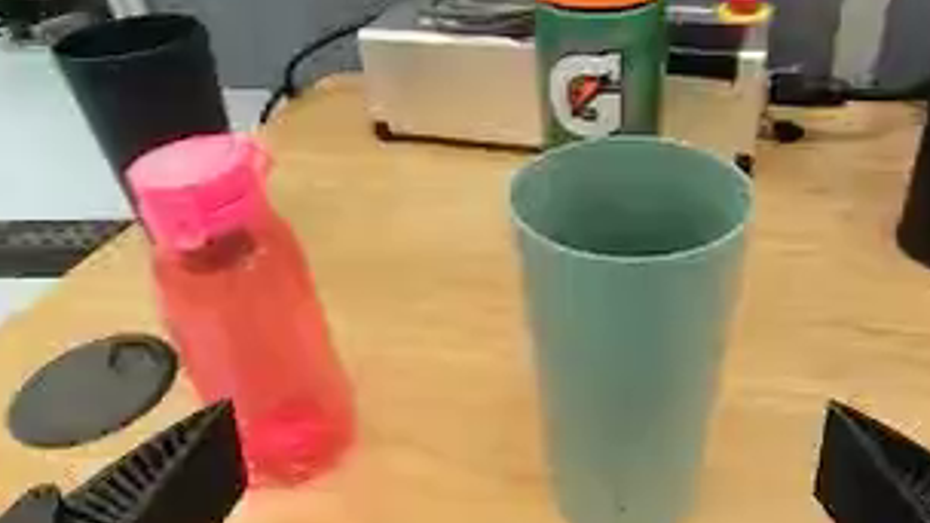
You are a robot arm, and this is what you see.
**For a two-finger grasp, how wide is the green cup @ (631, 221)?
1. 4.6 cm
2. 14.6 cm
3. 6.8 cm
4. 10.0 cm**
3

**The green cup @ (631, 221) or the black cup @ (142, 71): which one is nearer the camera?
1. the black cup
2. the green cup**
2

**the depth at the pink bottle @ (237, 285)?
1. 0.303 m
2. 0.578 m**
1

